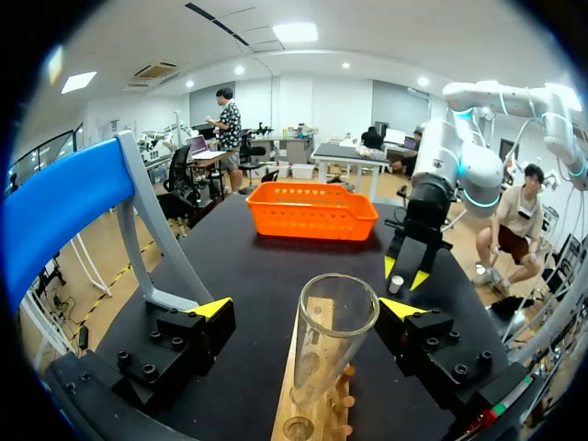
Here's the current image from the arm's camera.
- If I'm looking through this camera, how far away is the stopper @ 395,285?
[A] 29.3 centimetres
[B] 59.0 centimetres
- [A] 29.3 centimetres
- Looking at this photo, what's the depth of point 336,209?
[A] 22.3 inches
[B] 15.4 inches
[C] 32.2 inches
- [B] 15.4 inches
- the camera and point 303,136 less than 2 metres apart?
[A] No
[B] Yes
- [A] No
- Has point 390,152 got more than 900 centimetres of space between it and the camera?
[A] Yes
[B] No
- [B] No
